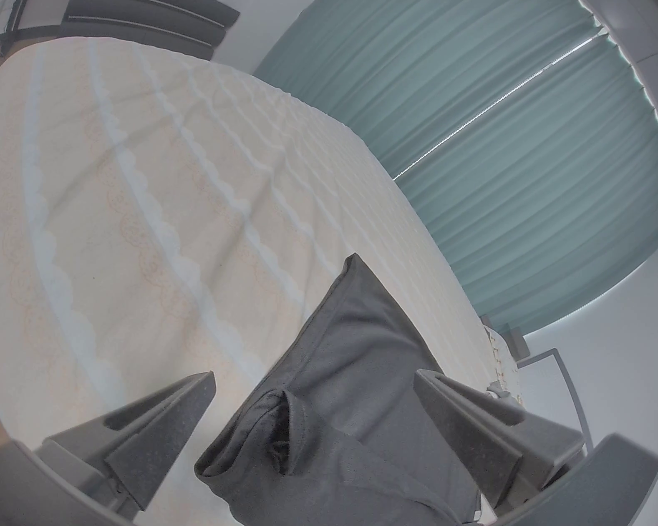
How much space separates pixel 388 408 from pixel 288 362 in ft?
0.442

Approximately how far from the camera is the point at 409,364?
278mm

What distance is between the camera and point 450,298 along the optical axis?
75.4cm

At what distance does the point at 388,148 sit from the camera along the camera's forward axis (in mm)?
1484

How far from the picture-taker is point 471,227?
1440 millimetres

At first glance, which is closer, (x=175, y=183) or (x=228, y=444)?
(x=228, y=444)

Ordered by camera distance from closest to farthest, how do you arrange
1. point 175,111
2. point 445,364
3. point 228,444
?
1. point 228,444
2. point 175,111
3. point 445,364

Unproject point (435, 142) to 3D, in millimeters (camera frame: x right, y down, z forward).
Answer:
(758, -850, 1345)

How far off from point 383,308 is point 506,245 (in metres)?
1.664

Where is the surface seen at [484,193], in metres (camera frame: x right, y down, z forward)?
(1.101, -0.490, 1.324)

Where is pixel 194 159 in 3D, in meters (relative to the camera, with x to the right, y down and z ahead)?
(-0.129, -0.101, 0.176)

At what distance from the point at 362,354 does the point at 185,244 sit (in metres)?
0.194

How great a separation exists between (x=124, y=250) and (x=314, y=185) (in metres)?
0.295

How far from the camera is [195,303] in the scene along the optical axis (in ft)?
0.401

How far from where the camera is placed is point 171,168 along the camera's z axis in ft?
0.498

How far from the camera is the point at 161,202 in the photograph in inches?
5.22

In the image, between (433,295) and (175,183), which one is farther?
(433,295)

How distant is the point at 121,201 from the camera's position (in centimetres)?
10.8

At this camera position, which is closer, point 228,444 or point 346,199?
point 228,444

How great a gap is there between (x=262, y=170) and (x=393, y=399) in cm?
31.1

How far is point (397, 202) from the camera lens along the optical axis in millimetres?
889

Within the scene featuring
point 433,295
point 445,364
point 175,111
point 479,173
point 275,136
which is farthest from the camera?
point 479,173

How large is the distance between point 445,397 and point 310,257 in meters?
0.193
